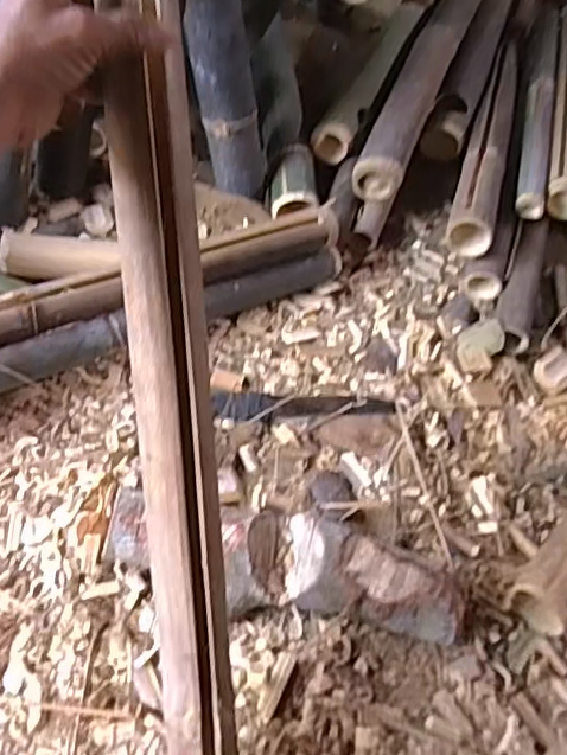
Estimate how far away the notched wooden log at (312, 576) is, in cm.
65.5
